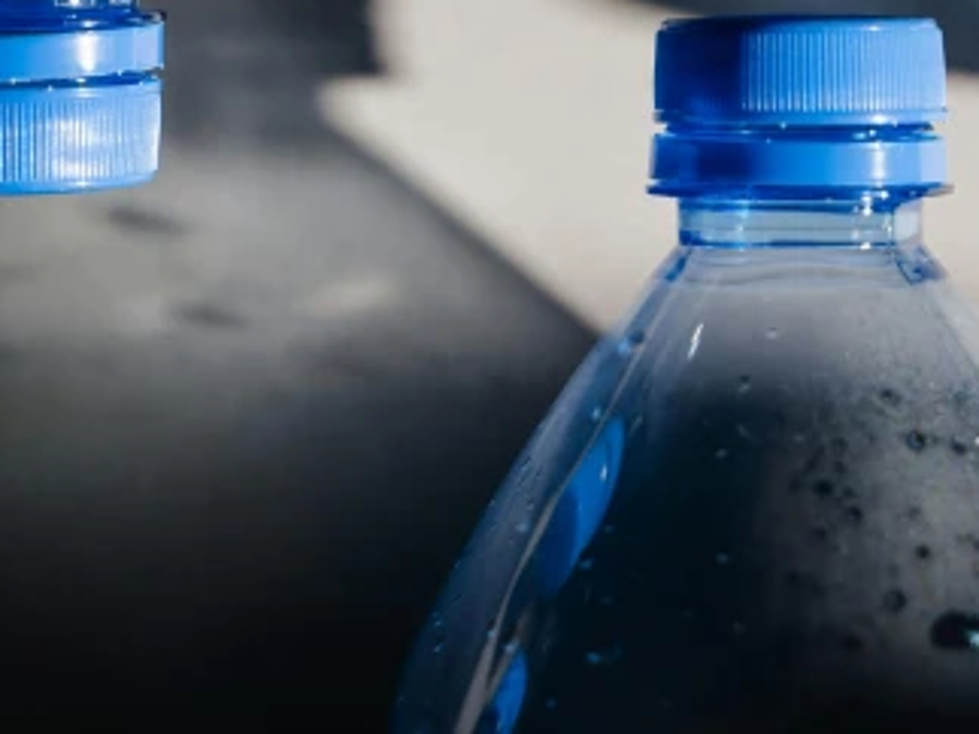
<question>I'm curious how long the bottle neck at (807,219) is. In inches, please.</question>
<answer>~1.0 inches</answer>
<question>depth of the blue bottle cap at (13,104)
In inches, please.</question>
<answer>~13.4 inches</answer>
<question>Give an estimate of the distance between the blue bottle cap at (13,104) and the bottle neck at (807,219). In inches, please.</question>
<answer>~3.5 inches</answer>
